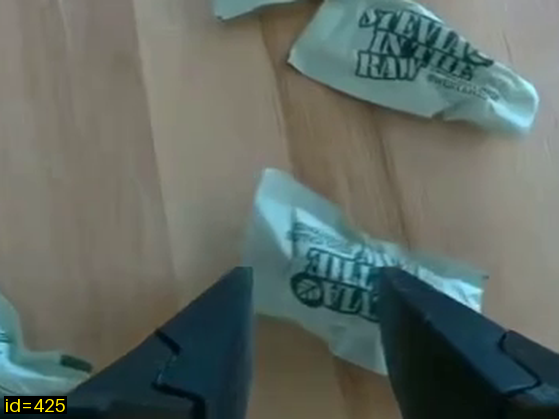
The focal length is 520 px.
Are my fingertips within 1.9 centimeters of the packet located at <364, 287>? yes
